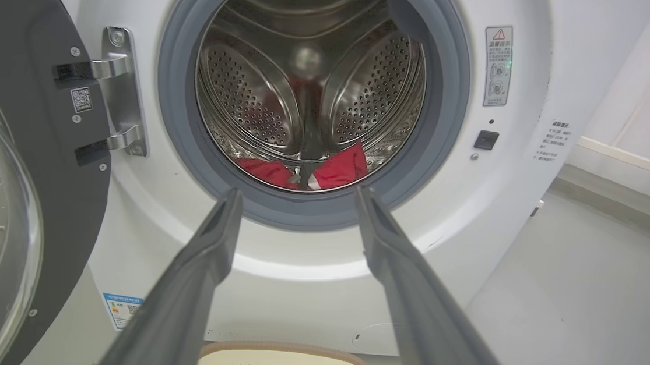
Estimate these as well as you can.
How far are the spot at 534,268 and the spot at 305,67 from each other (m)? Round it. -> Close to 0.92 m.
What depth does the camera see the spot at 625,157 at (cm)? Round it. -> The depth is 139 cm.
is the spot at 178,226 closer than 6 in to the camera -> no
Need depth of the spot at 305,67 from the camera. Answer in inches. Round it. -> Around 26 in.
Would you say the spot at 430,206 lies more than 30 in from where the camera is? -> no
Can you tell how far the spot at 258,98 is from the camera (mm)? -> 705 mm or so.
